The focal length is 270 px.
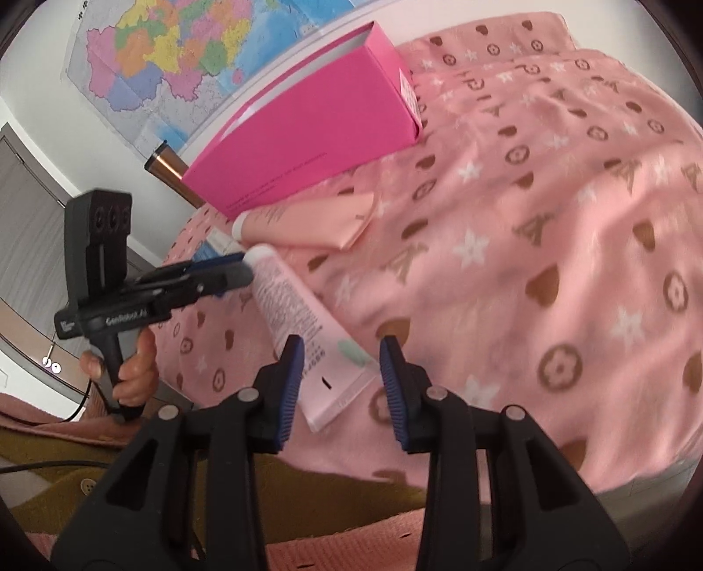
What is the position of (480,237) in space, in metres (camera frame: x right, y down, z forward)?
(0.075, -0.020, 0.130)

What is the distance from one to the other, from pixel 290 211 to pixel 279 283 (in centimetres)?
8.2

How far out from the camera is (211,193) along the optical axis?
0.326 m

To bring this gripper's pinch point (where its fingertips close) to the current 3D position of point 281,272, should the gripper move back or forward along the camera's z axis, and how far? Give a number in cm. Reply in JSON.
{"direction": "forward", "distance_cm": 5.9}

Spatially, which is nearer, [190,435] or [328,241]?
[190,435]

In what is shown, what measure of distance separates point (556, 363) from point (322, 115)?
24.8cm

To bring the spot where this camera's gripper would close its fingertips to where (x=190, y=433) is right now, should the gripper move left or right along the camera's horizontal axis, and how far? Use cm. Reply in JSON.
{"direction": "left", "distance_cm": 4.7}

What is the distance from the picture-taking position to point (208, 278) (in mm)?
171

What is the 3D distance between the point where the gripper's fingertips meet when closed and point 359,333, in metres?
0.019

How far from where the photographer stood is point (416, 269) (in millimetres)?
143

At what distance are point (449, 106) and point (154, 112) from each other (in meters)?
0.729

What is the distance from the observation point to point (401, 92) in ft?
0.654

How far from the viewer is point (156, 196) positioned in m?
0.856

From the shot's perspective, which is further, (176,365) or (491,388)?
(176,365)

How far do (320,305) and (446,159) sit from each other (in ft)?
0.481

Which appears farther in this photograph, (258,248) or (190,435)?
(258,248)

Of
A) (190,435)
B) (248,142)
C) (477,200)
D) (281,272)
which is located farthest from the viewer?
(248,142)

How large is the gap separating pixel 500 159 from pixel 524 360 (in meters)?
0.139

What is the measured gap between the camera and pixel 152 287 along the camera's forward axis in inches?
6.05

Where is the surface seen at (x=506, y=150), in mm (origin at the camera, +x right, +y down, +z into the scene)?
(121, -91, 155)

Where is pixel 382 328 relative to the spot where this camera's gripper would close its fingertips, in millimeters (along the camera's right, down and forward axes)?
(21, -8, 11)

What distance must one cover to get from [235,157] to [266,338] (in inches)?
8.10

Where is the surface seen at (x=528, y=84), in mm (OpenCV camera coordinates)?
(193, -196, 173)

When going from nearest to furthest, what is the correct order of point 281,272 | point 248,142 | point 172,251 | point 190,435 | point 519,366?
point 190,435 → point 519,366 → point 281,272 → point 248,142 → point 172,251

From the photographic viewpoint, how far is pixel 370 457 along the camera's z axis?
10.4 cm

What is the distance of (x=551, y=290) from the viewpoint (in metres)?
0.092

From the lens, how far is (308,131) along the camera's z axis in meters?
0.232
